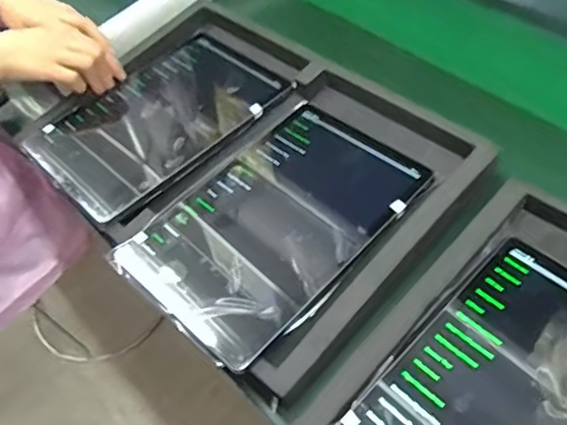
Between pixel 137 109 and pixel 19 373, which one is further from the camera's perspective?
pixel 19 373

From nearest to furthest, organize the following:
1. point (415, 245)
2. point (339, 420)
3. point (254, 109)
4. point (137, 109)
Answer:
1. point (339, 420)
2. point (415, 245)
3. point (254, 109)
4. point (137, 109)

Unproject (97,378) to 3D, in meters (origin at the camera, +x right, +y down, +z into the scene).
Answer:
(-0.419, 0.373, 1.257)

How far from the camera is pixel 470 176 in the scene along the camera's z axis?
0.484 m

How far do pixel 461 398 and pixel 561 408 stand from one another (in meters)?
0.067

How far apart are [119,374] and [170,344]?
0.452ft

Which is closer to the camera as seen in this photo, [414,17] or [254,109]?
[254,109]

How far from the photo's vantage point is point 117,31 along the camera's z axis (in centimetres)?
70.9

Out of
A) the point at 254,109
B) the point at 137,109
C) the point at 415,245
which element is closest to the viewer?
the point at 415,245

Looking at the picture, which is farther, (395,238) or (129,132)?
(129,132)

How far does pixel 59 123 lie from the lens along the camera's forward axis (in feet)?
2.029

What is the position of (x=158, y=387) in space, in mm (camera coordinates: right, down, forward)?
(-288, 402, 1280)

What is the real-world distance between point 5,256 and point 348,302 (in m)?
0.704

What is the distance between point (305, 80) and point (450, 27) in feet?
2.475

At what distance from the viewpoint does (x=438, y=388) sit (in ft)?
1.312

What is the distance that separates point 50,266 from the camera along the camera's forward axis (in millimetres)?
964

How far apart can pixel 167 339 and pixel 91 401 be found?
21.5 cm

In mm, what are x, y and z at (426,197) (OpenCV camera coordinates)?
(127, -14, 488)

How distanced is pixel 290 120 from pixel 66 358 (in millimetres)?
965

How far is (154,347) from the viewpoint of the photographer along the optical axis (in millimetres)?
1342

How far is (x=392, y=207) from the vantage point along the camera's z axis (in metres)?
0.492

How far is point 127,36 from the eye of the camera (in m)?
0.718

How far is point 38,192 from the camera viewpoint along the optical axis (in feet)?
3.043
